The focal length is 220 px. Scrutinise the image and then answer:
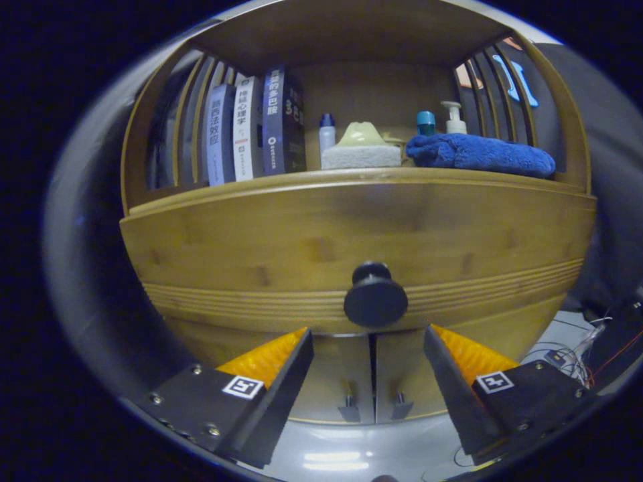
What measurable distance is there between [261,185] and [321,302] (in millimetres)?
96

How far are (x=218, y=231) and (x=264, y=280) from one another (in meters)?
0.050

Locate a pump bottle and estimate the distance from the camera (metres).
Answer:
(454,118), 0.317 metres

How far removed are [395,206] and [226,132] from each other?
1.153ft

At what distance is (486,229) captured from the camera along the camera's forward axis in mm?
117

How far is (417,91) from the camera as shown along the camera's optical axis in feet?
1.213

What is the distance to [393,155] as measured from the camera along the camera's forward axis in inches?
6.39

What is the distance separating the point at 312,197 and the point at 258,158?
280 mm

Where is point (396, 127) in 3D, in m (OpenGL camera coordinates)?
(0.152, 0.300, -0.415)

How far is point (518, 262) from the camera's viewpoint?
0.119 metres

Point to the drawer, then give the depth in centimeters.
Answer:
(357, 258), 13.4 centimeters

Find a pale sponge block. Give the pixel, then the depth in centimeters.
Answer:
[362, 155], 16.3 centimeters

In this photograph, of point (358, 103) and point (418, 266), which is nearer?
point (418, 266)

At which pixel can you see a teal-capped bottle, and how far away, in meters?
(426, 122), 0.319 meters

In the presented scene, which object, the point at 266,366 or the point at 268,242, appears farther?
the point at 268,242

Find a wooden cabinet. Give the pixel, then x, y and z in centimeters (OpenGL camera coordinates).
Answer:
(364, 221), at (2.5, 1.3, -12.7)

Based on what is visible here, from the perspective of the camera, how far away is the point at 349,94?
15.80 inches

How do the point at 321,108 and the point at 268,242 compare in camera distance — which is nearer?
the point at 268,242

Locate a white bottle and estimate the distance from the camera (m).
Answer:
[327,134], 0.357 m

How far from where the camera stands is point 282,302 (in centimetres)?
14.9

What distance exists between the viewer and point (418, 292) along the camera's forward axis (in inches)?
5.32

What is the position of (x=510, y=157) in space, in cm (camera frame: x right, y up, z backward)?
(19.0, 10.8, -15.0)

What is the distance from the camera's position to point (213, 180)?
0.341 m
